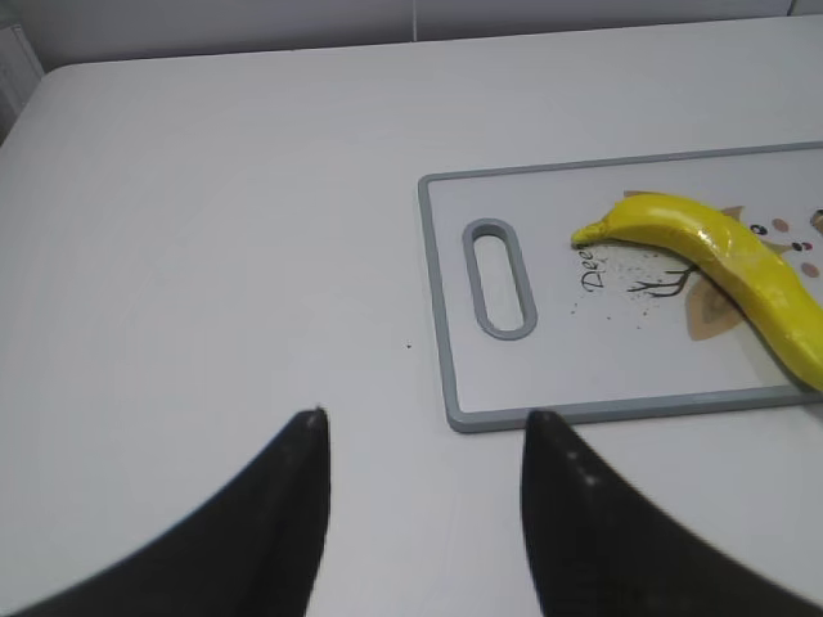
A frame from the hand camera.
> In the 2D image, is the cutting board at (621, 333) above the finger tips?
Yes.
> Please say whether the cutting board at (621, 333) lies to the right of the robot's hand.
Yes.
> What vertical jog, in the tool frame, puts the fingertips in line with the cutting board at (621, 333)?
0.095 m down.
